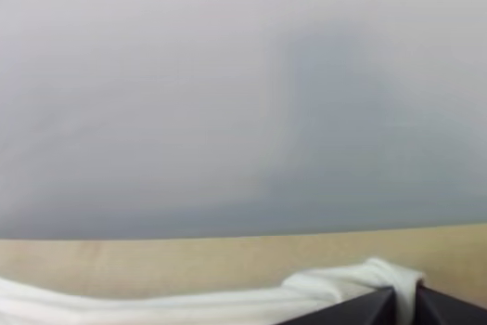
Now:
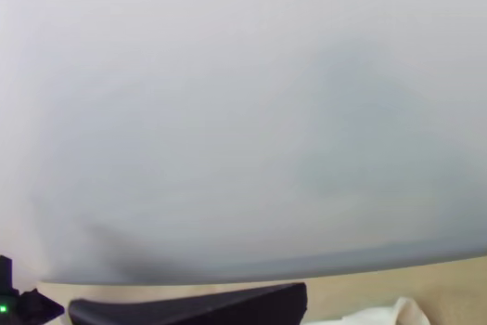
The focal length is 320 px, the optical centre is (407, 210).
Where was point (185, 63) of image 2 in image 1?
out of view
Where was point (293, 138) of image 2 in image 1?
[198, 20]
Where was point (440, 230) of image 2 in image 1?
[400, 187]
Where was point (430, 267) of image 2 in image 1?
[381, 235]
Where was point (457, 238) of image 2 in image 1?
[424, 202]
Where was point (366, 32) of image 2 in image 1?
out of view
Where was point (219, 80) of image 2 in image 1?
out of view
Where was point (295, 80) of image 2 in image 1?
out of view
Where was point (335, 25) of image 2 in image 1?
out of view
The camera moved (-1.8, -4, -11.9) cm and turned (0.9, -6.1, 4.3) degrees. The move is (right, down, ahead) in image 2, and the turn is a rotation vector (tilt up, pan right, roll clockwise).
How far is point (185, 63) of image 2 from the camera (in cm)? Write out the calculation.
In image 1: out of view, so can't triangulate
Depth by eye ≈ 19.8 cm
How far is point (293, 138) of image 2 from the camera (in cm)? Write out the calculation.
In image 1: (198, 20)
Lens distortion: too large to triangulate
Depth by eye ≈ 27.3 cm
